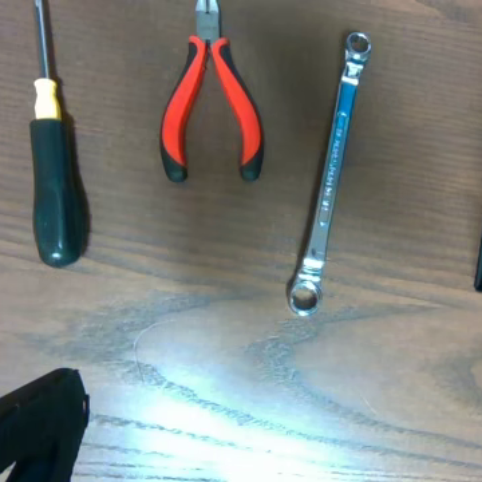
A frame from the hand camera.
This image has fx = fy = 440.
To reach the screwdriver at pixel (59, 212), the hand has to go left.
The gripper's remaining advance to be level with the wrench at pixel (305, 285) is 13.7 centimeters.
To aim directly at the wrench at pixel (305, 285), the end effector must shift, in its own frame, down.
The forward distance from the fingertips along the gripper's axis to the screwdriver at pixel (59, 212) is 12.9 centimeters.
